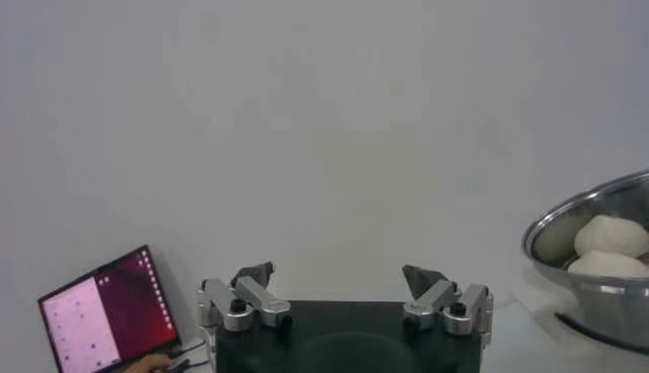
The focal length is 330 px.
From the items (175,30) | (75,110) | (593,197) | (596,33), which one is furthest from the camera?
(75,110)

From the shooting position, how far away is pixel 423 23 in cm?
66.9

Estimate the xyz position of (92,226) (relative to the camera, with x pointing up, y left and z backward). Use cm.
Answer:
(-10.3, 62.6, -88.6)

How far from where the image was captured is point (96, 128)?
85.3 cm

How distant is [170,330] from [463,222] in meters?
0.720

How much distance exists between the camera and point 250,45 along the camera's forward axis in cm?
74.9

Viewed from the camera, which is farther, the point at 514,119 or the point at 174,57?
the point at 174,57

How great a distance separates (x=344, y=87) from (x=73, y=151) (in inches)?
28.93

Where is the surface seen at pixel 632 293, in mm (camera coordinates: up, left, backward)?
(-89, -258, -279)

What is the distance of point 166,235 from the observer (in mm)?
843

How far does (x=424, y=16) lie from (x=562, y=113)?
0.327 meters

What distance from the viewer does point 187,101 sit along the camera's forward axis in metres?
0.795

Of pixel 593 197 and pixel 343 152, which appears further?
pixel 343 152

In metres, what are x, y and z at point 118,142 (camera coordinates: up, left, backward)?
(0.116, 0.531, -0.844)

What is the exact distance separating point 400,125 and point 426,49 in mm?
160

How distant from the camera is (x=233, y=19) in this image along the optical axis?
751 millimetres

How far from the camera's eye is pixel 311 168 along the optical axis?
2.460 ft

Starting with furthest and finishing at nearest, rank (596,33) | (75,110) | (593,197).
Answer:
(75,110), (596,33), (593,197)

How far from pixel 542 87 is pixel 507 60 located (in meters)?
0.084

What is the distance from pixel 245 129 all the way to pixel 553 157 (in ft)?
2.123

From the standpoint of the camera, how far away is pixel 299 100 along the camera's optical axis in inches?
29.09

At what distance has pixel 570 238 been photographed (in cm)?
47.5

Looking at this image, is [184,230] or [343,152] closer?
[343,152]
